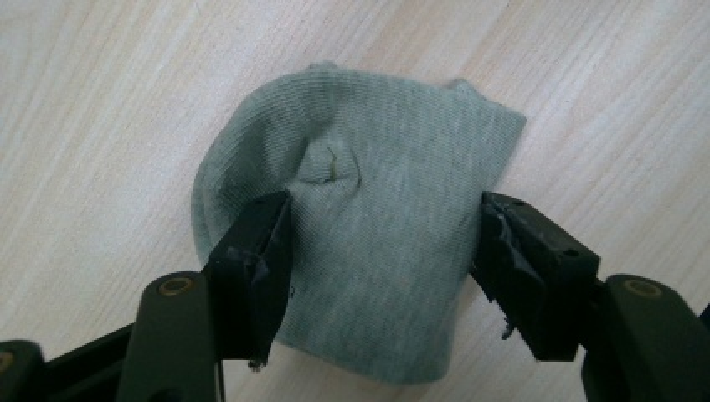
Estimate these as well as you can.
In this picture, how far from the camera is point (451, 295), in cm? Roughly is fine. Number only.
9
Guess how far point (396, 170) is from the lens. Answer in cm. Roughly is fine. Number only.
10
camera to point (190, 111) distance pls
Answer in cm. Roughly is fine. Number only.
12
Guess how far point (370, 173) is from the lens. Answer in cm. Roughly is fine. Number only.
10
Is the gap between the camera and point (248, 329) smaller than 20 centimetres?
yep
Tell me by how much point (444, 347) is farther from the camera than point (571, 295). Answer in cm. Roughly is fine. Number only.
3
